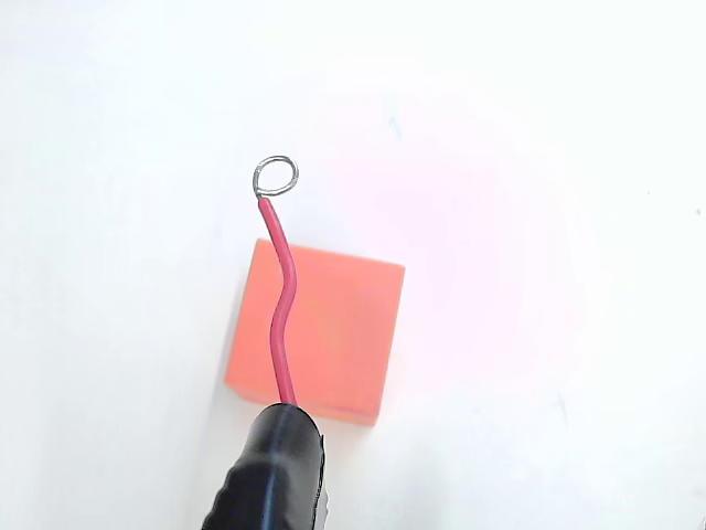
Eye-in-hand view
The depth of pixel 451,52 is 12.7 inches.
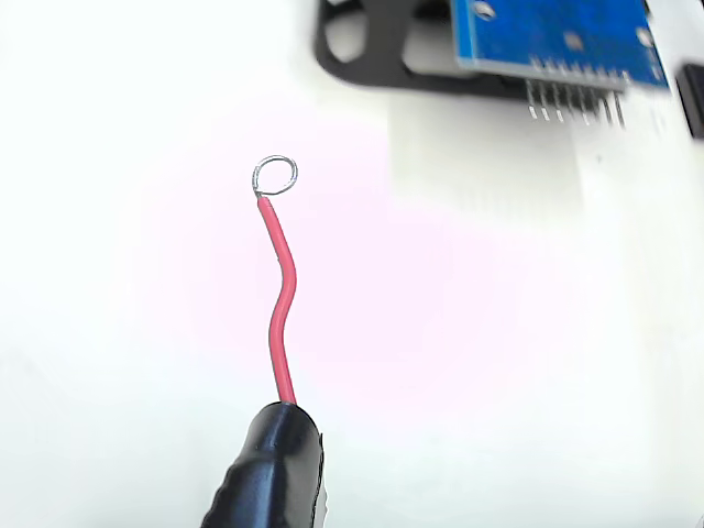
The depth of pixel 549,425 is 11.1 inches.
